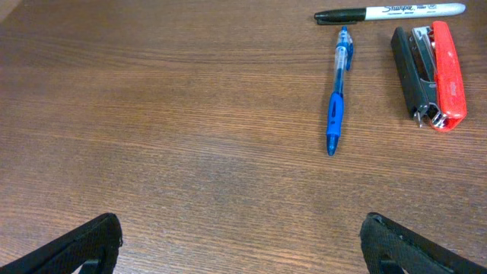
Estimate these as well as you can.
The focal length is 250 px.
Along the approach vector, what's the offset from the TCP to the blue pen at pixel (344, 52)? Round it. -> 17 cm
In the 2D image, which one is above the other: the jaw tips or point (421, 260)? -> the jaw tips
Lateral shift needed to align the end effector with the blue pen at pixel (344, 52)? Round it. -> right 9 cm
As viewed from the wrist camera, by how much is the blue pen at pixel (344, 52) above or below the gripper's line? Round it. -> up 4 cm
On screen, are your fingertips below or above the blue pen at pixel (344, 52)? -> below
